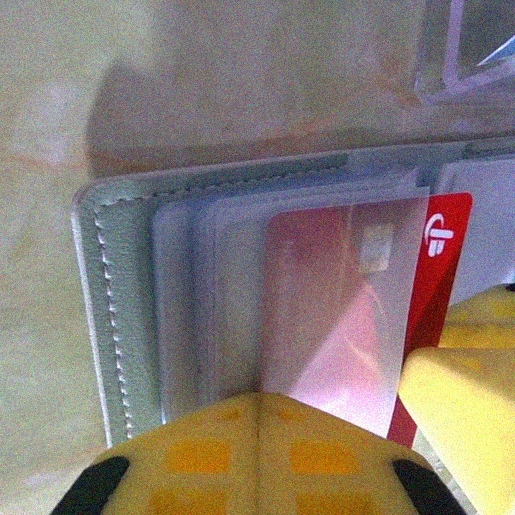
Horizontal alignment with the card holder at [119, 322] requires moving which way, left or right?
Relative to the gripper, the card holder at [119, 322] is on the left.
